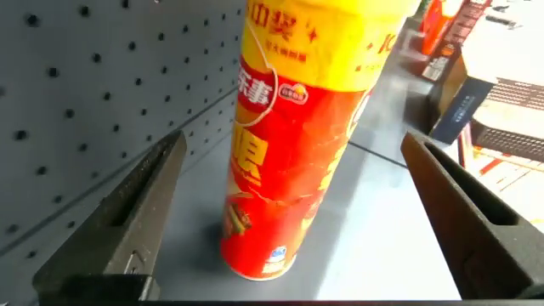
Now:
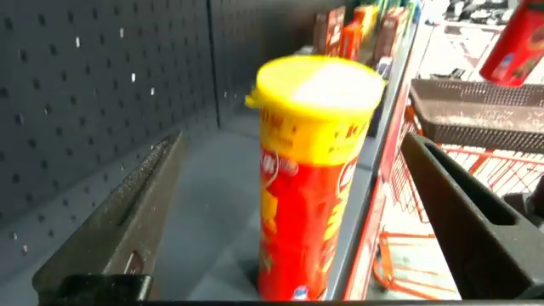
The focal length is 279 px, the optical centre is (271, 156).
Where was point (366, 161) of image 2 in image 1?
hidden
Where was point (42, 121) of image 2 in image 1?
[40, 95]
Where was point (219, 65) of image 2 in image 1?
hidden
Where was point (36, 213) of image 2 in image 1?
[23, 251]
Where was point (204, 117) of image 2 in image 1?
hidden
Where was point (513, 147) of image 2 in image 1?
out of view
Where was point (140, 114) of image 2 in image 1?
[187, 85]
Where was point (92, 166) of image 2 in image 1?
[115, 165]
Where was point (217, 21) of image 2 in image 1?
out of view
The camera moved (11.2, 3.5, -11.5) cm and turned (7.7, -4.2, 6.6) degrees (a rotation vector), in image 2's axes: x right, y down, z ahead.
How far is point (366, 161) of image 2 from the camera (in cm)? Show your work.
Same point in image 1: hidden, so can't triangulate
Depth by eye ~ 45.1 cm
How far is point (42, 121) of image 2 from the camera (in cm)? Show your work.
Same point in image 1: (40, 95)
Lens distortion: small
Corrected for the turn = (40, 95) rotated by (-7.7, 4.2, -6.6) degrees = (72, 159)
Parallax in y = 159 - 121 = 38 px
Pixels from centre = 159 - 156 = 3 px
Depth = (focal length * move down - pixels from centre * move ahead) / parallax = (279 * 3.5 - 3 * (-11.5)) / 38 = (976.5 - (-34.5)) / 38 = 1011 / 38 = 26.6 cm
